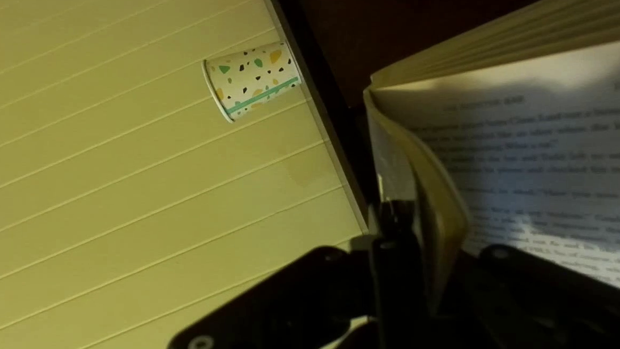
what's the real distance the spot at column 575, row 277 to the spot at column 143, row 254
63 centimeters
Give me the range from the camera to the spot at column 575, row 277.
11 centimeters
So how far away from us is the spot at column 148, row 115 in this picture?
71 centimeters
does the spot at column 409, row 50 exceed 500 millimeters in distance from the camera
no
